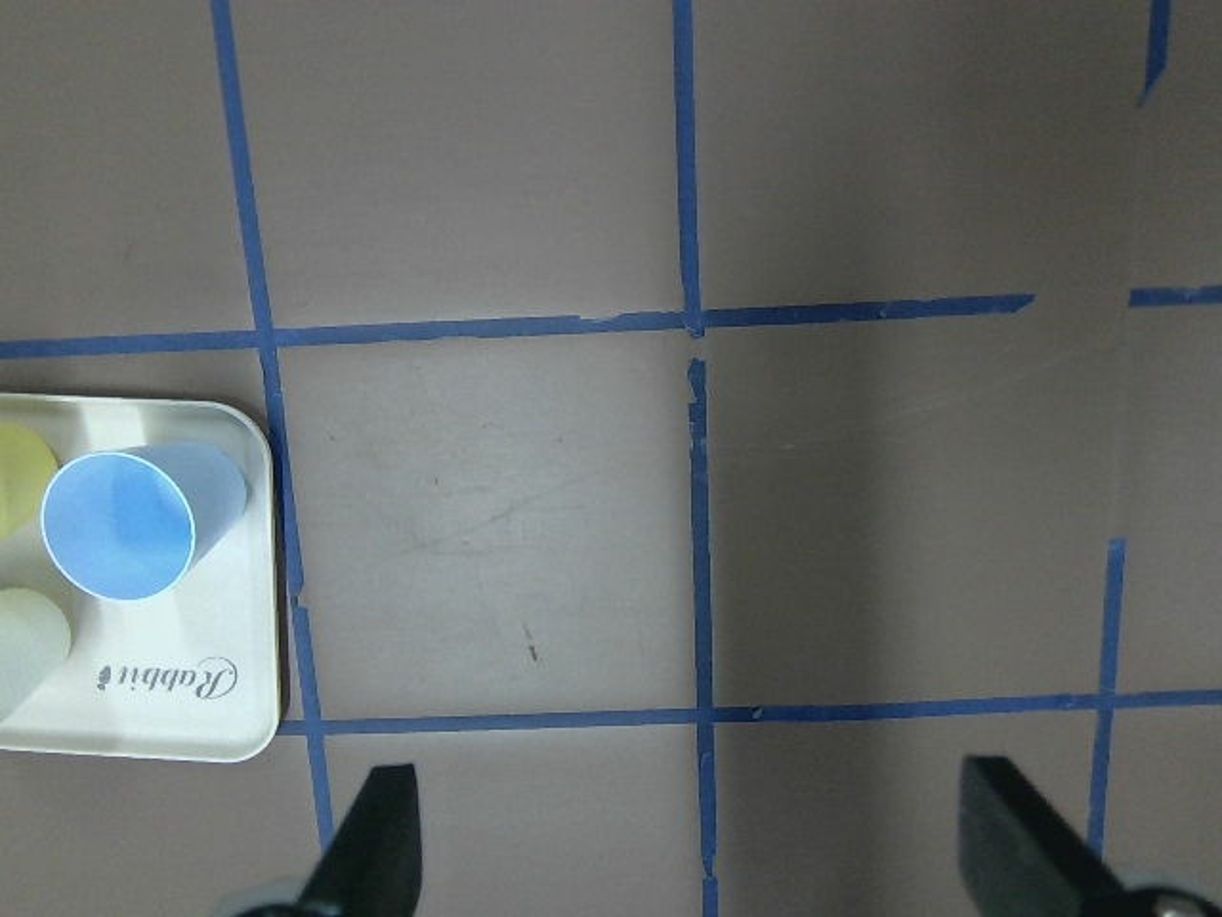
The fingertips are 35.1 centimetres off the tabletop.
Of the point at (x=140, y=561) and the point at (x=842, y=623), the point at (x=842, y=623) is lower.
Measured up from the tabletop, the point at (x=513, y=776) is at 0.0 centimetres.
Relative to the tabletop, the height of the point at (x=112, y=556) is 5.7 centimetres.
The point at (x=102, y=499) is 4.7 centimetres above the tabletop.
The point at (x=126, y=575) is 6.5 centimetres above the tabletop.
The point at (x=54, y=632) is 1.9 centimetres above the tabletop.
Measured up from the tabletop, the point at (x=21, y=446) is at 2.6 centimetres.
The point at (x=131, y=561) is 5.3 centimetres above the tabletop.
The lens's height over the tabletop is 49.6 centimetres.
